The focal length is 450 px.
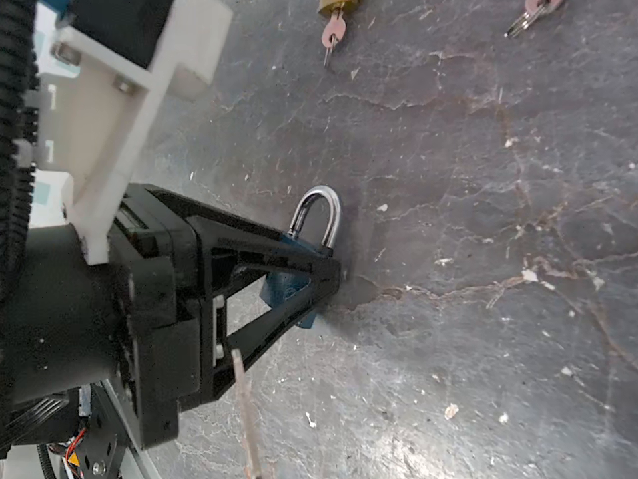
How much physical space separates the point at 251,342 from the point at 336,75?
0.150 metres

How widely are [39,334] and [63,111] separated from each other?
67mm

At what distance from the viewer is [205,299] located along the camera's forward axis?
0.148 meters

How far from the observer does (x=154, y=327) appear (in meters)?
0.129

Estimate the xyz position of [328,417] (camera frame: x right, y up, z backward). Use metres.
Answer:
(0.004, -0.081, -0.211)

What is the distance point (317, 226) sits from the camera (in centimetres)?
24.4

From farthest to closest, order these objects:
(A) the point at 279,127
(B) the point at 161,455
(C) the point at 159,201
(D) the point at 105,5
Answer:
1. (B) the point at 161,455
2. (A) the point at 279,127
3. (C) the point at 159,201
4. (D) the point at 105,5

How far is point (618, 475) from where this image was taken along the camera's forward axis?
0.444ft

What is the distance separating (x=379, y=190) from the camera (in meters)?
0.220

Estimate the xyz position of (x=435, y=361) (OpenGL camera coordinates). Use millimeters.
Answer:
(45, -46, -181)

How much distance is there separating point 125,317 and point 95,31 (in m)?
0.083

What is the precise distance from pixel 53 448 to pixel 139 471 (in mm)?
137

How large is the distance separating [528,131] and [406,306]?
0.077 m

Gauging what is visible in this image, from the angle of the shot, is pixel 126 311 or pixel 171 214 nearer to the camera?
pixel 126 311

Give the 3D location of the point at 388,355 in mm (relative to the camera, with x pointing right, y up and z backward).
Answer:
(29, -48, -197)

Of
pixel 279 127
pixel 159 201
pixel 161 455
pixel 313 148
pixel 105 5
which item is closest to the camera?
pixel 105 5

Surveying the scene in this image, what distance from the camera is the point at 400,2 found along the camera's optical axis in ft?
0.773

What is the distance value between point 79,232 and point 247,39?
0.232m

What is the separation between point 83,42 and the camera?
0.416 ft

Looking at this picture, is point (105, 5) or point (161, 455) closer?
point (105, 5)

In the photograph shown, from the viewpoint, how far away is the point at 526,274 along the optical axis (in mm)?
166

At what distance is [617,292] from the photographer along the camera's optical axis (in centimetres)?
14.6
